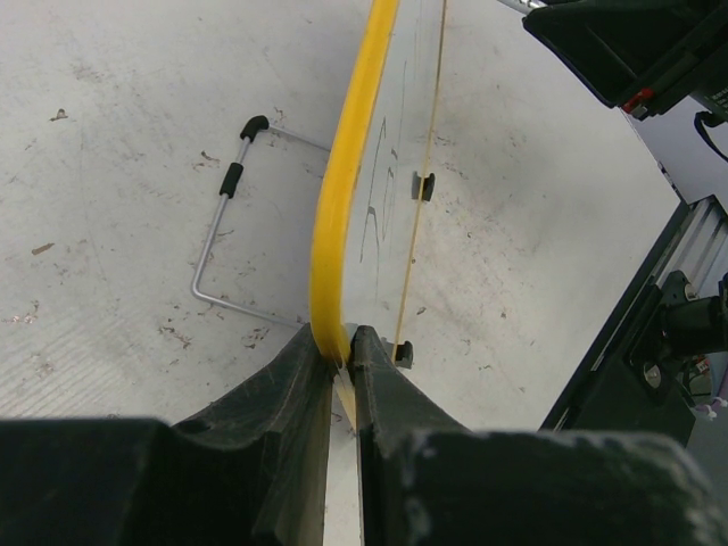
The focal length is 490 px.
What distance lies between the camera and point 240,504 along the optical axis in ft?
0.172

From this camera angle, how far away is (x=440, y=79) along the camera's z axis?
0.521 metres

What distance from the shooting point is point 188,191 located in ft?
1.131

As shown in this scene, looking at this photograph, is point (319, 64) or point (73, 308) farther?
point (319, 64)

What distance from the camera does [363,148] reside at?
0.100m

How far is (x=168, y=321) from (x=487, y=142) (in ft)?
1.232

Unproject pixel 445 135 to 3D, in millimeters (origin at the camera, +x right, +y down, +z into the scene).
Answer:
(82, -137, 497)

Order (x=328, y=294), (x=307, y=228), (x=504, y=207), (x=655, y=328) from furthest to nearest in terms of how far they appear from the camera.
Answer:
(x=655, y=328) → (x=504, y=207) → (x=307, y=228) → (x=328, y=294)

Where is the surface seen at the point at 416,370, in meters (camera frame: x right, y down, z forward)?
(0.043, 0.078, 0.397)

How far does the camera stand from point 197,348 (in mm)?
316

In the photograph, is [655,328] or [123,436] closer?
[123,436]

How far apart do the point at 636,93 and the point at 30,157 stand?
379 mm

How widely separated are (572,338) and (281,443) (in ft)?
1.625

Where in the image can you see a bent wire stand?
(231, 180)

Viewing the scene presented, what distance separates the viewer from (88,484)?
1.24 inches

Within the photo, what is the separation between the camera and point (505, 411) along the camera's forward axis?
1.414 feet

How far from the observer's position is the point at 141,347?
299 mm

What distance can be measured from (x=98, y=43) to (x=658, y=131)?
765 mm
